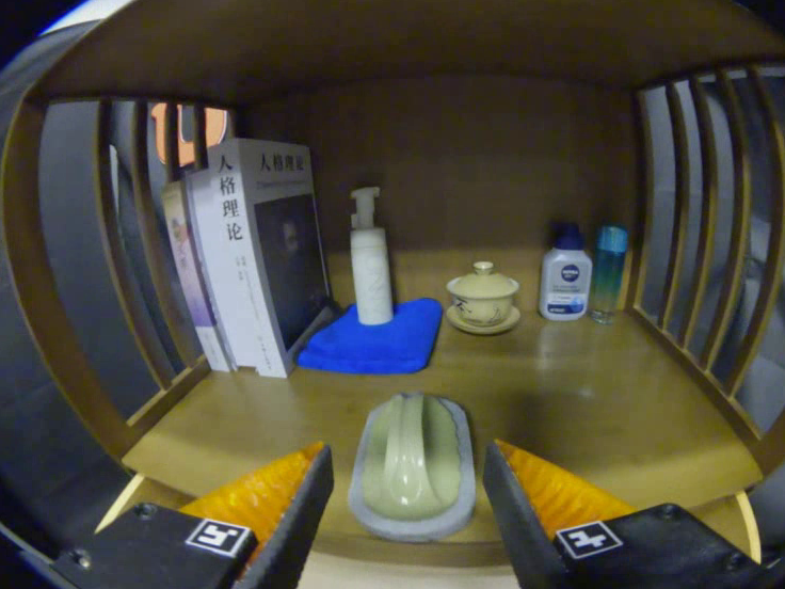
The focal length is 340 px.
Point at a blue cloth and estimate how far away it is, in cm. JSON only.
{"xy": [370, 344], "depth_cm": 35.3}
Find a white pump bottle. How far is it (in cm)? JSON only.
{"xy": [370, 261], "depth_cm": 40.4}
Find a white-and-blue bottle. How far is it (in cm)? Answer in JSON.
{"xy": [565, 275], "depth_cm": 38.4}
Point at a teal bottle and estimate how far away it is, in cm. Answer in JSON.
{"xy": [609, 272], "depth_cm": 36.9}
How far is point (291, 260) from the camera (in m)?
0.358
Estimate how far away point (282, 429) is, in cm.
25.5
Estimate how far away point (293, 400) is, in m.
0.295
